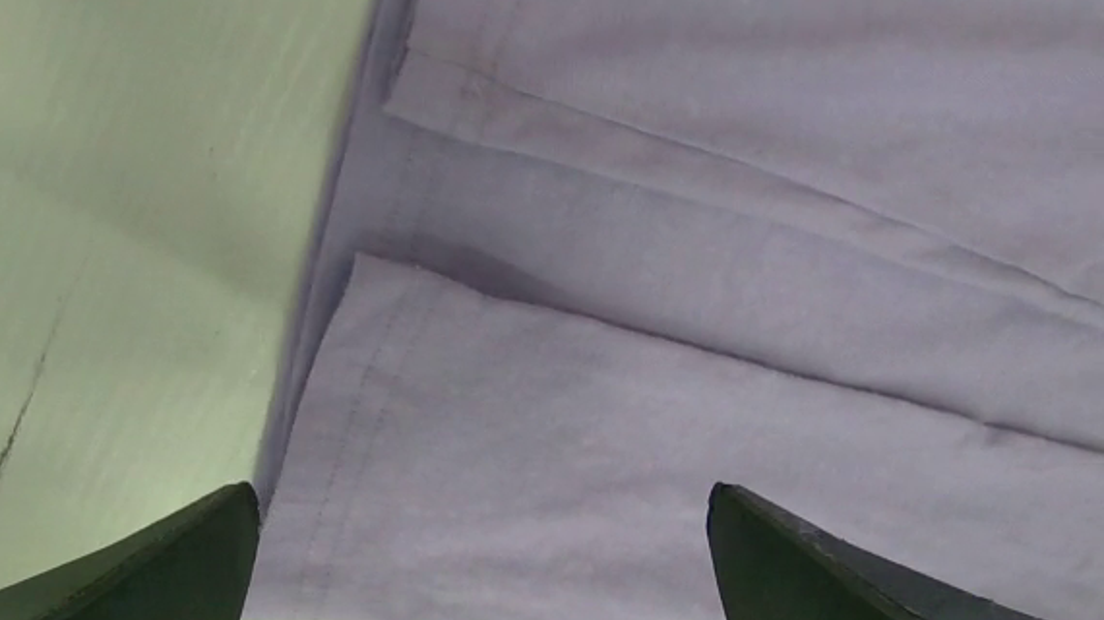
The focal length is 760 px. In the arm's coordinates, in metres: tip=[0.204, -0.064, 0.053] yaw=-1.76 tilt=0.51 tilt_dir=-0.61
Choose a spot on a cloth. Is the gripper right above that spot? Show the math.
Cloth: at (504, 464)
Where the gripper would land: (441, 413)
Gap right in the image ≈ 0.016 m
Gap up in the image ≈ -0.016 m
Image right, in the arm's axes = (cos(yaw), sin(yaw)) = (cos(-1.76), sin(-1.76)) = (-0.188, -0.982)
Image up, in the arm's axes = (-sin(yaw), cos(yaw)) = (0.982, -0.188)
Move = gap right * image right + gap up * image up = 0.016 * (-0.188, -0.982) + (-0.016) * (0.982, -0.188) = (-0.019, -0.013) m
Target = tip + move = (0.204, -0.064) + (-0.019, -0.013) = (0.185, -0.077) m
Length of the move = sqrt((-0.019)^2 + (-0.013)^2) = 0.023 m
Lined up (within 0.02 m)? 0.023 >= 0.02, so no
